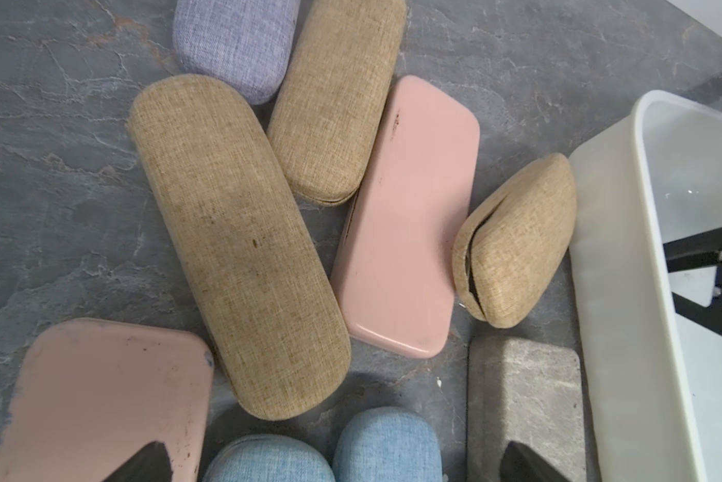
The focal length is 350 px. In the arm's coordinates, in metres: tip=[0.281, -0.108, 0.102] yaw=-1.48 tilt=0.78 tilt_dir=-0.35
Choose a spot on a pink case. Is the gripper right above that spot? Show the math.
Pink case: at (393, 282)
Going straight down, the gripper lands at: (279, 410)
Gap right in the image ≈ 0.061 m
Gap up in the image ≈ 0.059 m
Image right, in the arm's axes = (cos(yaw), sin(yaw)) = (cos(-1.48), sin(-1.48)) = (0.091, -0.996)
Image up, in the arm's axes = (-sin(yaw), cos(yaw)) = (0.996, 0.091)
Move = gap right * image right + gap up * image up = 0.061 * (0.091, -0.996) + 0.059 * (0.996, 0.091) = (0.064, -0.055) m
Target = tip + move = (0.281, -0.108) + (0.064, -0.055) = (0.345, -0.163) m
Length of the move = sqrt(0.064^2 + (-0.055)^2) = 0.084 m
Lined up (within 0.02 m)? 0.084 >= 0.02, so no
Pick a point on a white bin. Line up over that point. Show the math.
White bin: at (716, 413)
Going straight down, the gripper lands at: (279, 410)
Gap right in the image ≈ 0.421 m
Gap up in the image ≈ -0.032 m
Image right, in the arm's axes = (cos(yaw), sin(yaw)) = (cos(-1.48), sin(-1.48)) = (0.091, -0.996)
Image up, in the arm's axes = (-sin(yaw), cos(yaw)) = (0.996, 0.091)
Move = gap right * image right + gap up * image up = 0.421 * (0.091, -0.996) + (-0.032) * (0.996, 0.091) = (0.006, -0.422) m
Target = tip + move = (0.281, -0.108) + (0.006, -0.422) = (0.287, -0.530) m
Length of the move = sqrt(0.006^2 + (-0.422)^2) = 0.422 m
Lined up to begin with (within 0.02 m)? 0.422 >= 0.02, so no
